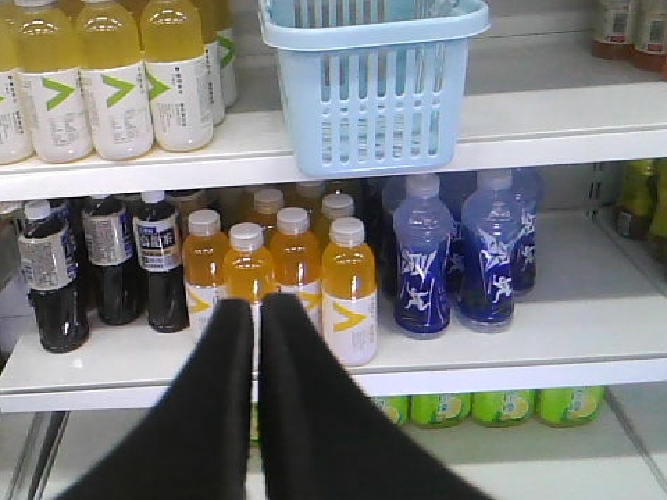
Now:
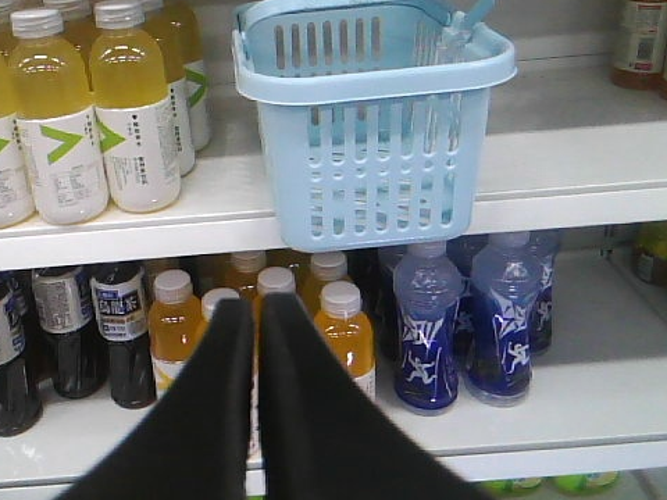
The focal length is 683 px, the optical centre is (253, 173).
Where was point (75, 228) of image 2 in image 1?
[126, 163]
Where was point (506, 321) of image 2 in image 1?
[491, 256]
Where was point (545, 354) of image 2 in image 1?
[528, 293]
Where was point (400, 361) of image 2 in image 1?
[399, 292]
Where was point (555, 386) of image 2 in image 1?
[536, 318]
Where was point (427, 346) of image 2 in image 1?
[422, 276]
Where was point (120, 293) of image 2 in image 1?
[158, 229]
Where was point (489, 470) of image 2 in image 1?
[479, 381]
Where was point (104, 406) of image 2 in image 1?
[142, 331]
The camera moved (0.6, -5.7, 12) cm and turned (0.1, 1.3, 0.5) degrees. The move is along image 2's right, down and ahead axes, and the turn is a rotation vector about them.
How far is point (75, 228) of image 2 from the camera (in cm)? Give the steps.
Same point in image 1: (126, 163)
Lens distortion: small
With the camera's turn undone = (126, 163) rotated by (-0.1, -1.3, -0.5) degrees = (110, 165)
Disparity in y = 165 - 228 = -63 px
Pixels from centre = 165 - 173 = -8 px
Depth = (focal length × move down - pixels from centre × move ahead) / disparity = (683 × (-5.7) - (-8) × 12) / (-63) = (-3893.1 - (-96)) / (-63) = -3797.1 / (-63) = 60.3 cm
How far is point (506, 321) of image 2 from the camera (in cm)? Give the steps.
Same point in image 1: (491, 256)
Lens distortion: small
With the camera's turn undone = (491, 256) rotated by (-0.1, -1.3, -0.5) degrees = (475, 255)
Disparity in y = 255 - 321 = -66 px
Pixels from centre = 255 - 173 = 82 px
Depth = (focal length × move down - pixels from centre × move ahead) / disparity = (683 × (-5.7) - 82 × 12) / (-66) = (-3893.1 - 984) / (-66) = -4877.1 / (-66) = 73.9 cm
